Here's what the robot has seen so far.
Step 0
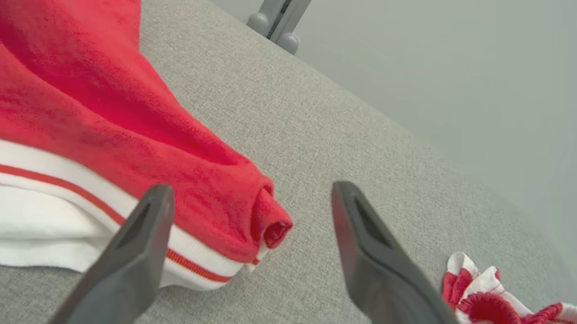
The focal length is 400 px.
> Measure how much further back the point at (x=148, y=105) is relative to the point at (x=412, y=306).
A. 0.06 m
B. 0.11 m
B
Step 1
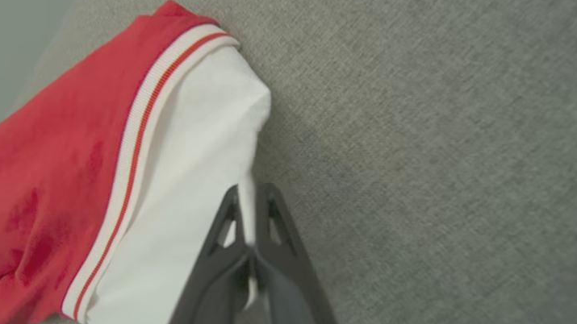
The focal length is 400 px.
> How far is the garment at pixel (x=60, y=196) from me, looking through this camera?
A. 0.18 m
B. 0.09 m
A
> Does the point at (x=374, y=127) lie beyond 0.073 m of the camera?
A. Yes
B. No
A
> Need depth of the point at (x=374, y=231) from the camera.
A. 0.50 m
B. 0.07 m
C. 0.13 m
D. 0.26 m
C
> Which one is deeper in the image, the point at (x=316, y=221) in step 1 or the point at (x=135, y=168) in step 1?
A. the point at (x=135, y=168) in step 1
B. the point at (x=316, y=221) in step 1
A
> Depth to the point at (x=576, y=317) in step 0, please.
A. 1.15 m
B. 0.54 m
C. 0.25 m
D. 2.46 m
C
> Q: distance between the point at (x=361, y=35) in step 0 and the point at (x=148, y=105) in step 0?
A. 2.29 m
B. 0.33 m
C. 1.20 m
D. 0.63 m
D
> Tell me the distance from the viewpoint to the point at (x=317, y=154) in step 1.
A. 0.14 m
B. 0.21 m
A
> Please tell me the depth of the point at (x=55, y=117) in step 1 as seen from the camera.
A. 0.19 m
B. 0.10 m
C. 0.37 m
A
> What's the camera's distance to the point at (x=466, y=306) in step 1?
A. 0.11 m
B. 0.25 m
A
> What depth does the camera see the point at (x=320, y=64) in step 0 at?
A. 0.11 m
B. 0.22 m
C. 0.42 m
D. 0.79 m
D
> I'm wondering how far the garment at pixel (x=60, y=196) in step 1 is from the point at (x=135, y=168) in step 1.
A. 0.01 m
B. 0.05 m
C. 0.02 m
B
